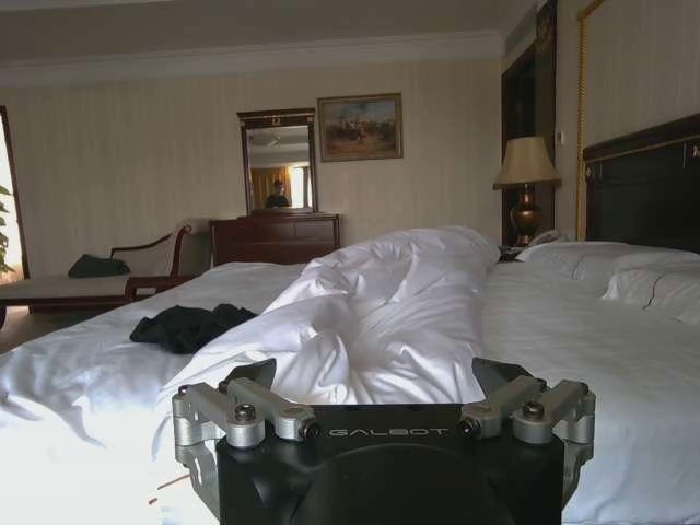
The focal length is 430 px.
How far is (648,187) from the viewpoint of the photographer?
1.911 meters

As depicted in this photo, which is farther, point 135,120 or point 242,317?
point 135,120

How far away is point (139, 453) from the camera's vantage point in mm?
644

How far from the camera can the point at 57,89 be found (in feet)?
13.766

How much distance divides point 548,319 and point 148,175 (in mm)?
4165

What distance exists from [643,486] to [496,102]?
3.988 metres

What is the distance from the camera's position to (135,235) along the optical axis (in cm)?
435.1

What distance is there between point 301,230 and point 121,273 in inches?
73.18

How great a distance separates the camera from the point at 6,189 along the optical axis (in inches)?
171.73

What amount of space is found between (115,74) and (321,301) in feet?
15.117

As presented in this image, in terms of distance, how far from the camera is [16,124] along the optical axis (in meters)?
4.264

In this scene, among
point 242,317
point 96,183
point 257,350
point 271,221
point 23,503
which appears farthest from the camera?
point 96,183

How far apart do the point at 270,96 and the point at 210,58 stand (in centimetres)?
67.9

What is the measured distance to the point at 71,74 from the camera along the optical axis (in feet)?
13.677

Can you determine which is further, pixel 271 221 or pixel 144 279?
pixel 271 221

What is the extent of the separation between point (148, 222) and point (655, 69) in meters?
4.201

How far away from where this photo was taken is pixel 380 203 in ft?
13.842

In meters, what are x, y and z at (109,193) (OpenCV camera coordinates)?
(-2.438, -0.767, 4.307)

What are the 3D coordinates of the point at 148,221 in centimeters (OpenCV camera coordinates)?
(-205.7, -48.2, 432.7)

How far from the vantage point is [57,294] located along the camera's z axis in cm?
366.6

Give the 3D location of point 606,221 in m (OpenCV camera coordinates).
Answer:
(1.348, -0.254, 2.274)

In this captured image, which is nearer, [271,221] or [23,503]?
[23,503]

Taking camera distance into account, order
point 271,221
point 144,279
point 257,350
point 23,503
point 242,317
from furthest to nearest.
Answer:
1. point 271,221
2. point 144,279
3. point 242,317
4. point 23,503
5. point 257,350
